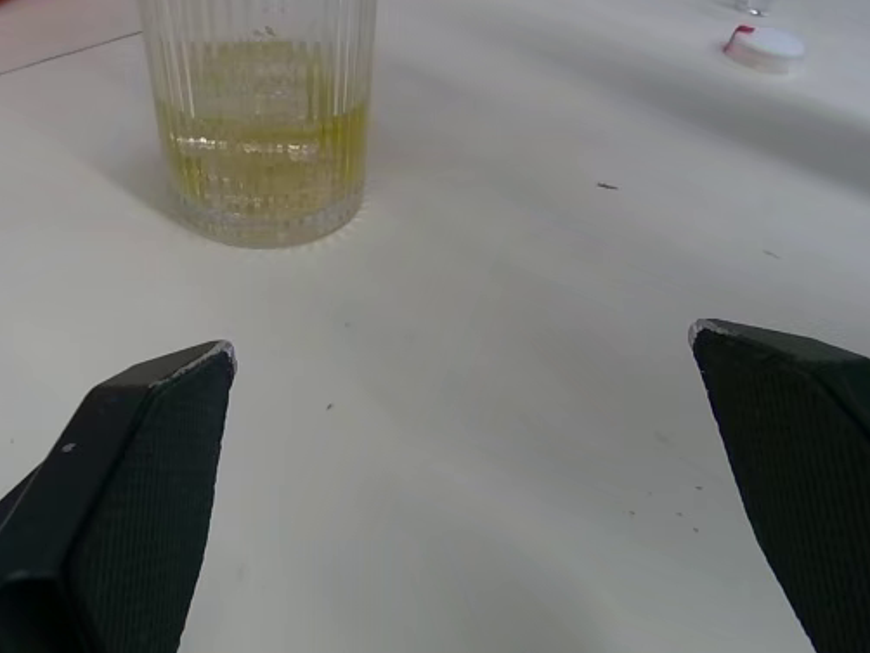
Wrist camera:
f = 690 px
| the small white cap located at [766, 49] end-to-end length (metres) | 0.04 |
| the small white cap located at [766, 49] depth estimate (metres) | 0.36 |
